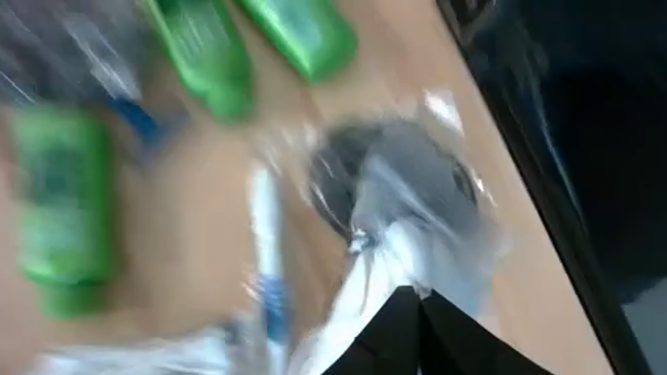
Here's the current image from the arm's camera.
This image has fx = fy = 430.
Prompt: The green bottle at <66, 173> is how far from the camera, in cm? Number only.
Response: 18.8

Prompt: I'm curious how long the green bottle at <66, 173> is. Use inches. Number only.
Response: 3.7

